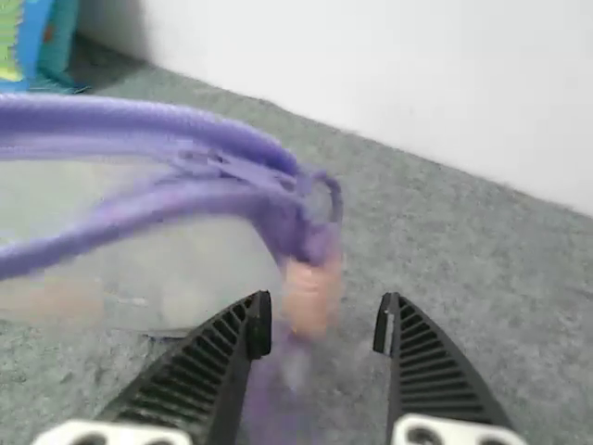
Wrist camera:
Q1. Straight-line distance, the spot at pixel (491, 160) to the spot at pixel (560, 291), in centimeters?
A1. 13.5 centimeters

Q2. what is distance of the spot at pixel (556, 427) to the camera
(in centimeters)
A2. 23.5 centimeters

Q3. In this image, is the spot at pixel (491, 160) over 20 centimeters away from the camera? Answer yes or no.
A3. yes

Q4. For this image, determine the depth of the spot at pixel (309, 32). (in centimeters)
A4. 42.1 centimeters

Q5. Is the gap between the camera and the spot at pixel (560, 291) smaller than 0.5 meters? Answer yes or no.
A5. yes

